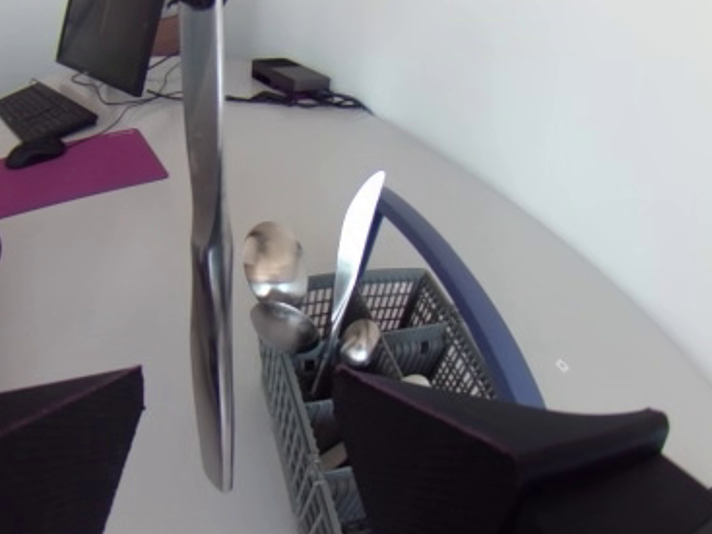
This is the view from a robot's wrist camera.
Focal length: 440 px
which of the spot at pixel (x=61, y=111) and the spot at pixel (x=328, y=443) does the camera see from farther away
the spot at pixel (x=61, y=111)

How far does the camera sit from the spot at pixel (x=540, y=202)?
78.1 centimeters

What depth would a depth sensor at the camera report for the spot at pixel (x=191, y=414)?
36.0 centimeters

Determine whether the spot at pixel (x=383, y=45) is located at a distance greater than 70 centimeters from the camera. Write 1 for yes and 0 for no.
1

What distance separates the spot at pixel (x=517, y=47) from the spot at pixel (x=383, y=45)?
37.3 centimeters

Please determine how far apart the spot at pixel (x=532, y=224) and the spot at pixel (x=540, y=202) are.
4.7 centimeters

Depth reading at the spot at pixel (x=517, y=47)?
71.1 centimeters

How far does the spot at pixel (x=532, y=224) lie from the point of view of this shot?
77.3 centimeters

